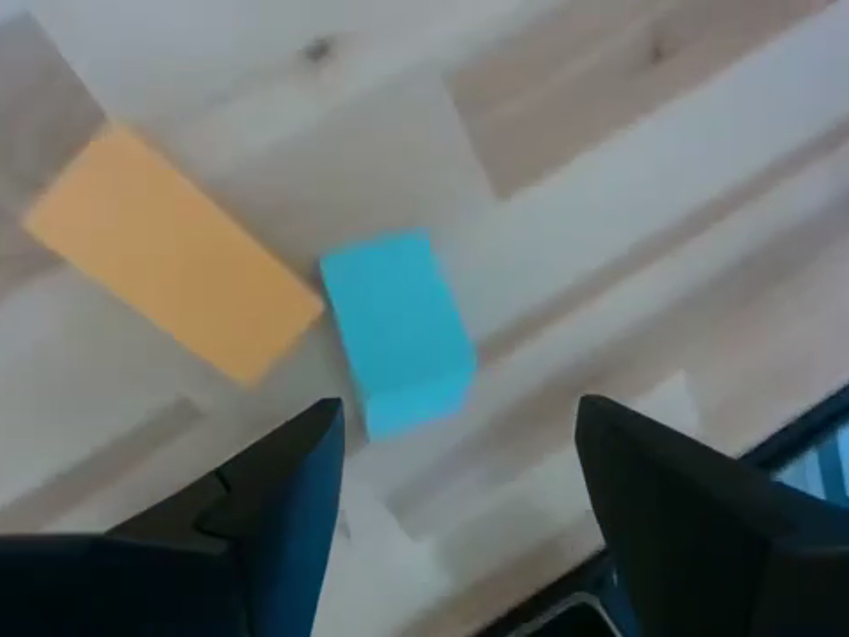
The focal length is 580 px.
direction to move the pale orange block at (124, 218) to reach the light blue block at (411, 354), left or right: right
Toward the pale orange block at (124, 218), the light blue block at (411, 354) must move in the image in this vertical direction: up.
